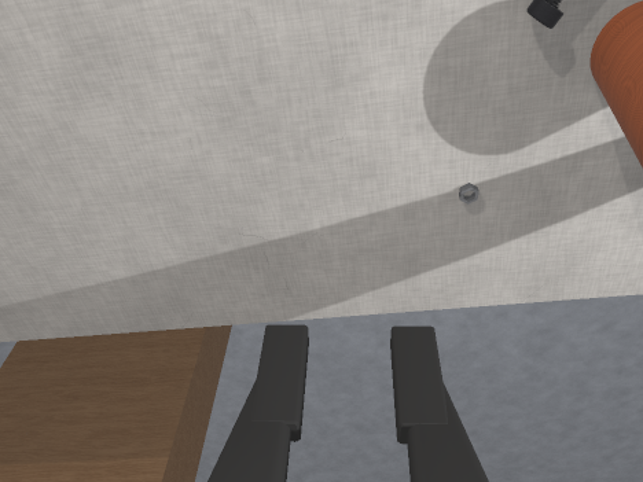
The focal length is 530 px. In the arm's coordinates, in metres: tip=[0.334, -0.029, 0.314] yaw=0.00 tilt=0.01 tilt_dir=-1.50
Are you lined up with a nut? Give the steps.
Nut: at (469, 188)
Spot straight below the gripper: (351, 21)
Gap right in the picture ≈ 0.087 m
Gap up in the picture ≈ -0.113 m
Picture right, in the arm's axes = (cos(yaw), sin(yaw)) = (cos(0.00), sin(0.00)) = (1.000, 0.000)
Picture up, in the arm's axes = (-sin(yaw), cos(yaw)) = (0.000, 1.000)
Move = gap right × picture right + gap up × picture up = 0.087 × (1.000, 0.000) + (-0.113) × (0.000, 1.000) = (0.087, -0.113) m
Goal = tip + move = (0.334, -0.029) + (0.087, -0.113) = (0.421, -0.142) m
Distance to move = √(0.087² + (-0.113)²) = 0.143 m
Lined up (within 0.02 m)? 0.143 ≥ 0.02, so no
